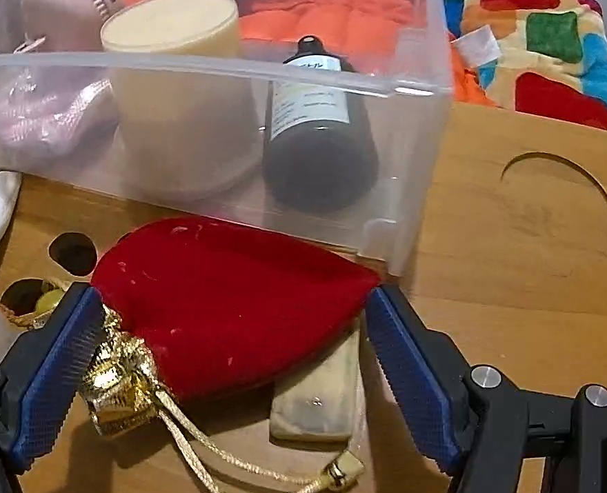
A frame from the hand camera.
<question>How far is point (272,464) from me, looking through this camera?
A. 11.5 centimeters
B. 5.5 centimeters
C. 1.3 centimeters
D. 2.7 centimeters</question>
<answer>A</answer>
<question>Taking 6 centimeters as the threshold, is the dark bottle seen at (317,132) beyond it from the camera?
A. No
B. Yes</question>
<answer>B</answer>
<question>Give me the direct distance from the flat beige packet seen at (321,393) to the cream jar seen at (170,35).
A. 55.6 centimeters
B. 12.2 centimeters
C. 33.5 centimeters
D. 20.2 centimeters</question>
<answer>B</answer>
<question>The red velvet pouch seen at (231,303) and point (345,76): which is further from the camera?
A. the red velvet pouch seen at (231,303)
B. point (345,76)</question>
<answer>A</answer>
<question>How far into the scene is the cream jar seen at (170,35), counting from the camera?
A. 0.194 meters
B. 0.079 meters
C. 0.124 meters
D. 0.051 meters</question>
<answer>C</answer>
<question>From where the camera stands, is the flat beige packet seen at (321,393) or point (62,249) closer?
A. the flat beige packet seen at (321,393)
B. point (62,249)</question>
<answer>A</answer>
